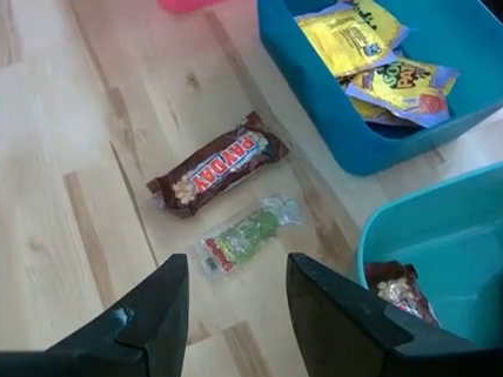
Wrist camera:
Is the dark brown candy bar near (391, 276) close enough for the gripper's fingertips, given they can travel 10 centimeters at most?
no

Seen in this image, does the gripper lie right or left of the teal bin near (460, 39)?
left

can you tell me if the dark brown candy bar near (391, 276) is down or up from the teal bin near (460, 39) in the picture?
down

